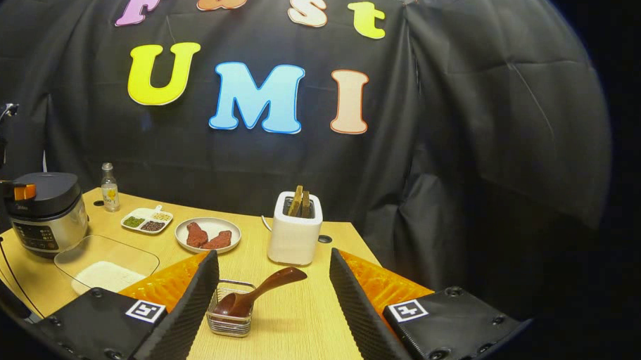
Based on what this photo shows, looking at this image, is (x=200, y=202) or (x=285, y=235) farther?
(x=200, y=202)

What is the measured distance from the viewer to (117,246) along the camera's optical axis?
1.306 ft

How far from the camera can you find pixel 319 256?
24.15 inches

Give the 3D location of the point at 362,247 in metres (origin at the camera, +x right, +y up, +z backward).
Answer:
(0.142, -0.246, -0.688)

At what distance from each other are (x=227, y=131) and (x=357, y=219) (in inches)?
27.32

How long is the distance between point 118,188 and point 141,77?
57.4 centimetres

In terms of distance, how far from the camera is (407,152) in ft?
3.075

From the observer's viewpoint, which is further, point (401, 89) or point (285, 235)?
point (401, 89)

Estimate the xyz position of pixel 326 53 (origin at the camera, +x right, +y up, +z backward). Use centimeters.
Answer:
(5.0, 59.6, -81.0)

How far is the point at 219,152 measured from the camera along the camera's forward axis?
2.621 ft

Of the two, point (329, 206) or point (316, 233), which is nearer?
point (316, 233)

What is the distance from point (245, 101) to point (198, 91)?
0.202 metres

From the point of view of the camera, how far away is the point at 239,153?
32.21 inches

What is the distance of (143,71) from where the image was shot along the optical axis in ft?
1.922

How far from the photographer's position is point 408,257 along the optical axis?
858 millimetres

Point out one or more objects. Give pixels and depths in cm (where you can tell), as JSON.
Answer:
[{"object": "wooden table", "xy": [280, 352]}, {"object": "wooden spoon", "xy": [255, 294], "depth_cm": 26.3}, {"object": "small glass bottle", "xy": [109, 188]}, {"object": "small wire chopstick holder", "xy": [229, 323]}, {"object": "plate", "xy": [212, 230], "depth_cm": 63.9}, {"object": "white toaster", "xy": [295, 238], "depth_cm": 52.8}]

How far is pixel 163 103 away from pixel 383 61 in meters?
0.979

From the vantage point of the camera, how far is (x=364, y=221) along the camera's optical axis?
996 mm
